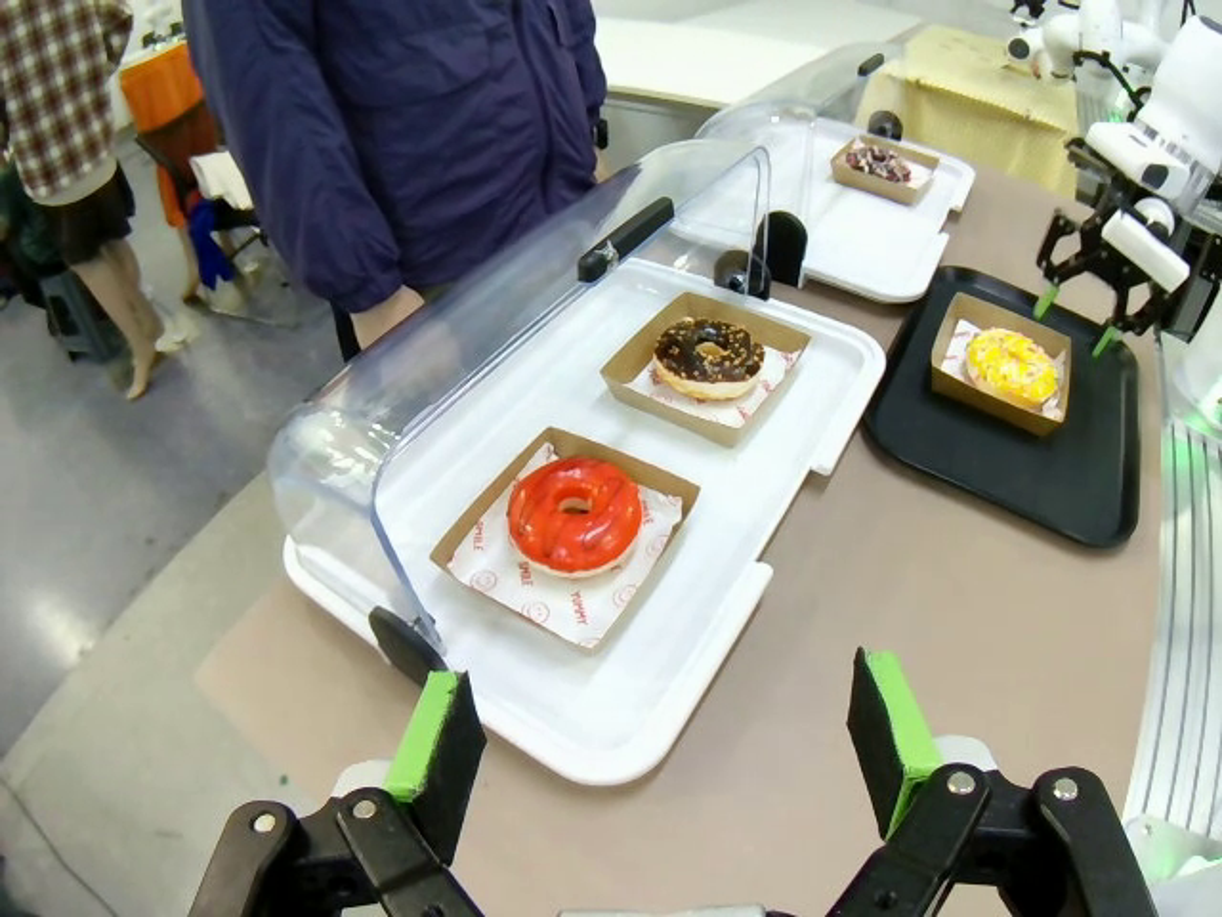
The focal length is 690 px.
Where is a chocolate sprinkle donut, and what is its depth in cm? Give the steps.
Position in the image: (697, 348)
Opposite edges: (656, 346), (762, 355)
Apparent span = sqrt((762 - 656)^2 + (355 - 346)^2) = 106 px
True span ≈ 9.2 cm
Depth = focal length * true span / apparent span = 690 * 9.2 / 106 = 59.9 cm
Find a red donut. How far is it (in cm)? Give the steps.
Position in the image: (575, 511)
Opposite edges: (508, 516), (640, 516)
Apparent span = 640 - 508 = 132 px
True span ≈ 8.8 cm
Depth = focal length * true span / apparent span = 690 * 8.8 / 132 = 46.0 cm
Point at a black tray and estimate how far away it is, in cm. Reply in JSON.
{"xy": [1072, 478], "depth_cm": 51.0}
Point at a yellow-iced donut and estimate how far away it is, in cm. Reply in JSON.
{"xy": [1012, 367], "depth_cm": 54.8}
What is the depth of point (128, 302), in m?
1.912
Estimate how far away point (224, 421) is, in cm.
193.6
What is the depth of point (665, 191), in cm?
46.8
